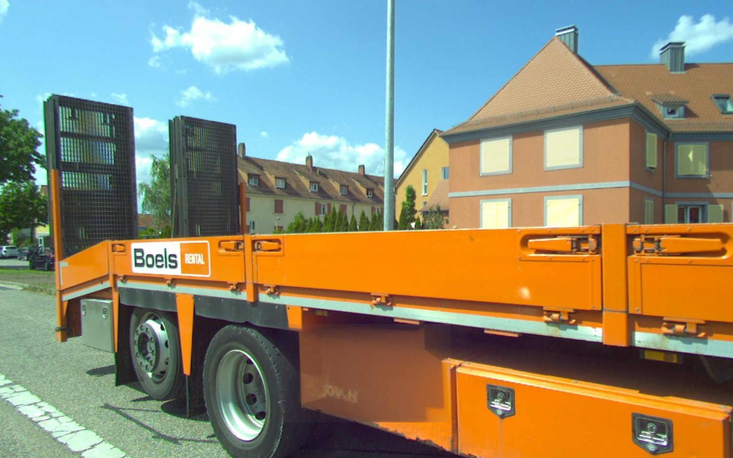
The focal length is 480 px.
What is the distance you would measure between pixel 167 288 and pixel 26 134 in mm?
34671

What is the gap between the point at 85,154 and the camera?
5.96 meters

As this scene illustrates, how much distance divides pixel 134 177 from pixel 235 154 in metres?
1.56

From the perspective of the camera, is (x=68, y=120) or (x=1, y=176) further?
(x=1, y=176)

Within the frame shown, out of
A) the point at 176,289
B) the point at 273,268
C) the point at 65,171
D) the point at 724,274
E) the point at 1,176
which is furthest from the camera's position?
the point at 1,176

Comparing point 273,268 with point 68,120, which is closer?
point 273,268

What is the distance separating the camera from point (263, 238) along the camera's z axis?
116 inches

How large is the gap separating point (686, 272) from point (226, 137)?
6.64 metres

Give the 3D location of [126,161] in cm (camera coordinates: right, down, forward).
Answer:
(-303, -83, 614)

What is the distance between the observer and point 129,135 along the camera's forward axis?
20.1ft

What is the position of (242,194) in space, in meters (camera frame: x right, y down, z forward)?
(-1.88, -0.51, 7.32)

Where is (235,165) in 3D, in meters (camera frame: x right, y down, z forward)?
(-1.98, -0.93, 7.36)

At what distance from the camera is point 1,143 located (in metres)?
29.8

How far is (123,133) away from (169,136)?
0.79m

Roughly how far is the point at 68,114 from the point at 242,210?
8.18 ft

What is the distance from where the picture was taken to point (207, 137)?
275 inches

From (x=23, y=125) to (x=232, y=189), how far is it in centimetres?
3341

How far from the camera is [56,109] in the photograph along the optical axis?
18.2ft

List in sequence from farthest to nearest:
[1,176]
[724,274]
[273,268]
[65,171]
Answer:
1. [1,176]
2. [65,171]
3. [273,268]
4. [724,274]

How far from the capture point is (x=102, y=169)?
591 centimetres

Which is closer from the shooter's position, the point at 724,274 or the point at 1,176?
the point at 724,274

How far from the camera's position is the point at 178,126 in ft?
22.0

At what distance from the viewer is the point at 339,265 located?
8.33ft
